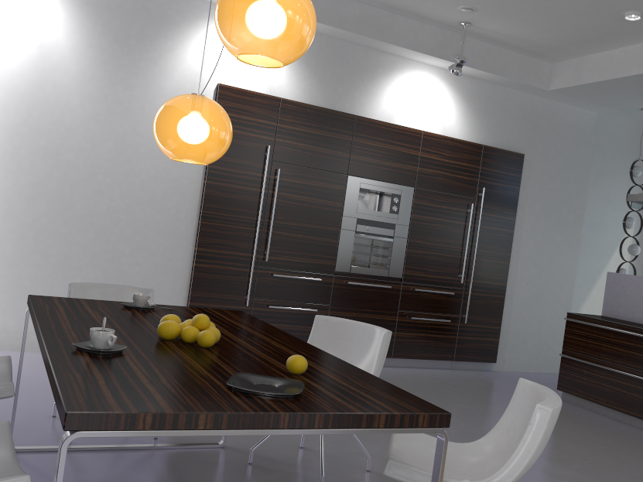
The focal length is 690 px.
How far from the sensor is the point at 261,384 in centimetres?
216

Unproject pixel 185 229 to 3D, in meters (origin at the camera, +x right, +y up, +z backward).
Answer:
(-1.22, 0.10, -6.20)

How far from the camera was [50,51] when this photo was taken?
5639 mm

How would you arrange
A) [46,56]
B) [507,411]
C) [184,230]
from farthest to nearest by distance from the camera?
[184,230]
[46,56]
[507,411]

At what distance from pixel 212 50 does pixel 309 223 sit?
5.98ft

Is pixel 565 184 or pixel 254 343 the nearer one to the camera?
pixel 254 343

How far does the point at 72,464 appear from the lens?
11.2 feet

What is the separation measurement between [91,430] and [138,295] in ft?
6.11

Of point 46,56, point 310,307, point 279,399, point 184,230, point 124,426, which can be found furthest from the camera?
point 310,307

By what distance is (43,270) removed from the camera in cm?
573

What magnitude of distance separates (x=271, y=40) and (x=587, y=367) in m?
5.15

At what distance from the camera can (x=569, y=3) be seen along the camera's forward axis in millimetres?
5709

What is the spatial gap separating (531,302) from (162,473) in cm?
562

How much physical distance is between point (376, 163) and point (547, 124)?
2.38m

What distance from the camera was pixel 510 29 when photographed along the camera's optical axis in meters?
6.56

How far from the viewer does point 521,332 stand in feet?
26.1

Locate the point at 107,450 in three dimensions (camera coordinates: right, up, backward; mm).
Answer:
(-1122, -1103, -3665)

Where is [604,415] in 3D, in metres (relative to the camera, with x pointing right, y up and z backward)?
(2.57, -1.58, -6.13)

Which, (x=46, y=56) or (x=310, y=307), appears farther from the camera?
(x=310, y=307)

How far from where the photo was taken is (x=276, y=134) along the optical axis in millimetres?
6436

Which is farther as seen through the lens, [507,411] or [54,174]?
[54,174]

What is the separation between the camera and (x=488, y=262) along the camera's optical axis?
7594 millimetres

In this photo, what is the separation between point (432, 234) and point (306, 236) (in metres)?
1.45
